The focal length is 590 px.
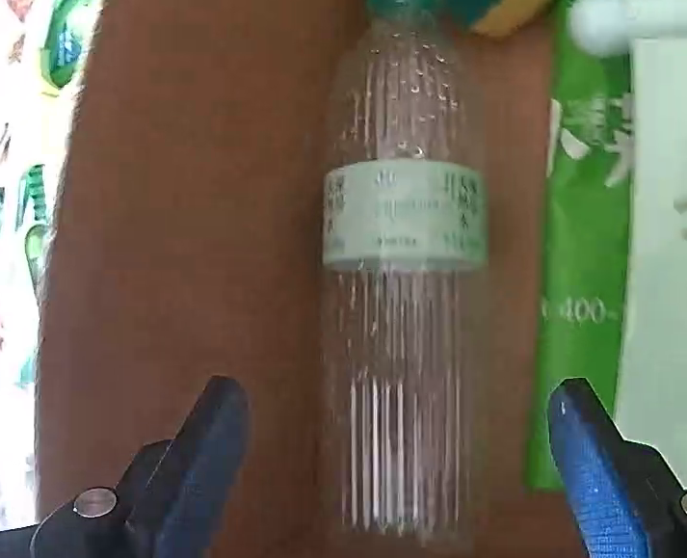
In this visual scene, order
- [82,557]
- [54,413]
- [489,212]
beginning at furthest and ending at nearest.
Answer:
[489,212]
[54,413]
[82,557]

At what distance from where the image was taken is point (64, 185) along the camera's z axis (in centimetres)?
13.5

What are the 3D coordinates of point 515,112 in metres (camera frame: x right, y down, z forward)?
(0.077, -0.075, 0.253)

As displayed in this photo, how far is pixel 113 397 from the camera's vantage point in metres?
0.15

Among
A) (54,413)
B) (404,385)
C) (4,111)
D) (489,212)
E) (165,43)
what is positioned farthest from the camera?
(4,111)

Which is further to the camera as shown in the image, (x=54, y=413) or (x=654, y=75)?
(x=654, y=75)

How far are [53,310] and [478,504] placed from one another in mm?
193

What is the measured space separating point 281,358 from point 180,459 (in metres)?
0.13

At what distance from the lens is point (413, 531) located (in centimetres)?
21.5

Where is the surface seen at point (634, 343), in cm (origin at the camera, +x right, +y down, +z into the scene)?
(9.4, 2.3, 17.7)

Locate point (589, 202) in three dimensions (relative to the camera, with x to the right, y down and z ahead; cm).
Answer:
(10.0, -3.0, 22.7)

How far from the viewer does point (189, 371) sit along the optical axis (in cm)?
18.1

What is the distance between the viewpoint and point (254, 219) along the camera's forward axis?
0.20 m

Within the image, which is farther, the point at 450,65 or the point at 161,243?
the point at 450,65

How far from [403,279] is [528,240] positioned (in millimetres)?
73

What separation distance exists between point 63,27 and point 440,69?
22.4 centimetres

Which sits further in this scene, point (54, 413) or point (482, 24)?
point (482, 24)

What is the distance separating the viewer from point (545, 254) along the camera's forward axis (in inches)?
9.38

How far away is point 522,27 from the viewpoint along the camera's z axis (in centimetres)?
25.1

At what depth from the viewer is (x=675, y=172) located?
0.558 feet

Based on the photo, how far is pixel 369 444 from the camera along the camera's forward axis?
21.5 centimetres

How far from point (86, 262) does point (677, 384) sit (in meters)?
0.18

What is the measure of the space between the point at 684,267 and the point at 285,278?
143 mm
